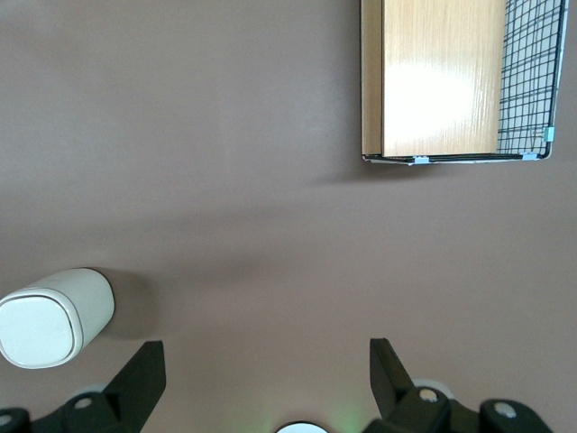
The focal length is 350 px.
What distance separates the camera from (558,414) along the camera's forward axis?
0.72m

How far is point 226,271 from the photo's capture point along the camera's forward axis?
26.14 inches

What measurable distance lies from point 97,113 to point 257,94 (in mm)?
285

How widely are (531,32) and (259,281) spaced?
55.9 cm

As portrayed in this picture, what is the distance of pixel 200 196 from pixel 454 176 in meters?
0.47

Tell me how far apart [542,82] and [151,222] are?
0.63 meters

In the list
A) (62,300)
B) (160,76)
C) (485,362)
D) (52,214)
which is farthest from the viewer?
(485,362)

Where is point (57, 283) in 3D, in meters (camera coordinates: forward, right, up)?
(0.572, -0.391, -0.111)

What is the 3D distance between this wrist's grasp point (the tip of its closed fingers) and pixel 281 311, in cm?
54.0

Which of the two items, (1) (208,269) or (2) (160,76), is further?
(1) (208,269)

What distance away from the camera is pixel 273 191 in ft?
2.09

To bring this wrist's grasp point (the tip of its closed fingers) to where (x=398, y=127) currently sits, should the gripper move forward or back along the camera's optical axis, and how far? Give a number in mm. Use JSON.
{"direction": "forward", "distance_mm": 307}

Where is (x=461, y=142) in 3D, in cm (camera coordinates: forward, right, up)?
(47.1, 23.0, 10.2)

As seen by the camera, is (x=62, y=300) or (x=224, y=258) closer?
(x=62, y=300)

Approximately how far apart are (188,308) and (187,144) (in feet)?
1.03

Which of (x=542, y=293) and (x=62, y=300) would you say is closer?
(x=62, y=300)

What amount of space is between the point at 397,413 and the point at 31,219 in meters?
0.76

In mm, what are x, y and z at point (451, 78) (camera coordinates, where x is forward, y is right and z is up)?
(457, 210, 184)

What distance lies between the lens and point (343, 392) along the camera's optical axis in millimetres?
712

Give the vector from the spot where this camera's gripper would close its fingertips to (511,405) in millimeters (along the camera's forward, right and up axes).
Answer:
(-67, 66, 5)

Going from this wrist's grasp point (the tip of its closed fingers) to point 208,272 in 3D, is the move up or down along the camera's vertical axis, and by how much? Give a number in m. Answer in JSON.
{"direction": "down", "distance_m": 0.053}

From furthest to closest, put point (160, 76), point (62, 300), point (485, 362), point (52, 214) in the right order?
point (485, 362) → point (52, 214) → point (160, 76) → point (62, 300)

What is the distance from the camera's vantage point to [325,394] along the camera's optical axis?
0.71 m

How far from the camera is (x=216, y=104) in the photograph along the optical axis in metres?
0.61

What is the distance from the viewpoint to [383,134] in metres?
0.46

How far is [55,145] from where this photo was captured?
2.035ft

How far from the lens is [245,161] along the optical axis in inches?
24.66
